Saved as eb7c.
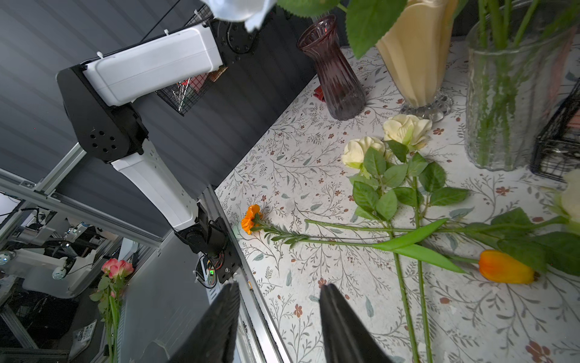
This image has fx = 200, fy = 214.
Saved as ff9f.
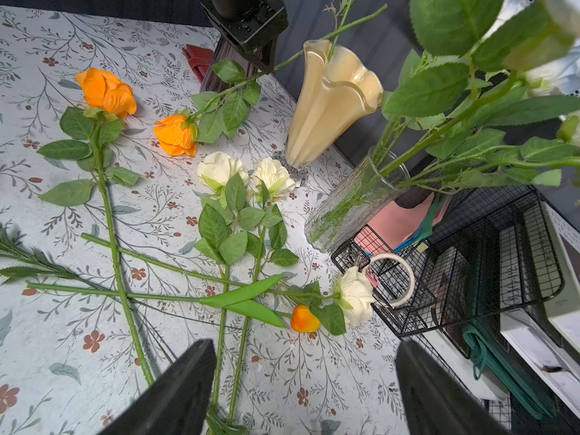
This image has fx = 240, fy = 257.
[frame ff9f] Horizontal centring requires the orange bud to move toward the right.
